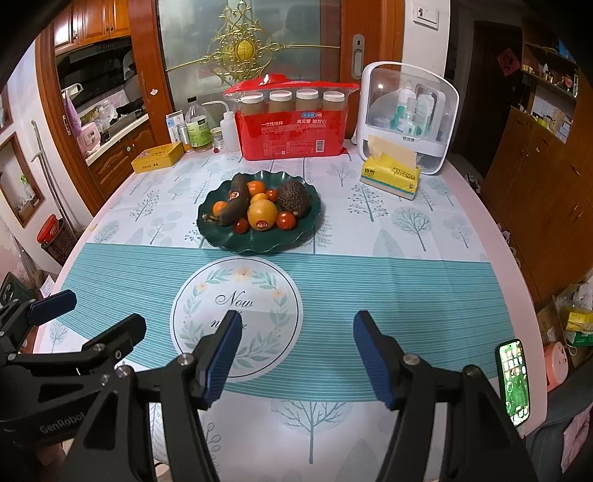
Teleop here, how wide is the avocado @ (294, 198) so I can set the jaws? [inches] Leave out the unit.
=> 2.7
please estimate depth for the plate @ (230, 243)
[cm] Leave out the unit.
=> 38.3
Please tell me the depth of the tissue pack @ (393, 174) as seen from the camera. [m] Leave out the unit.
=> 0.450
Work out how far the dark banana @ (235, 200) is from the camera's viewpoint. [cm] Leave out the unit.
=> 38.6
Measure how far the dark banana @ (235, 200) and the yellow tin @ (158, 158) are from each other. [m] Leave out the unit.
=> 0.459
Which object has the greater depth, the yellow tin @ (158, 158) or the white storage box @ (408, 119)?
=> yellow tin
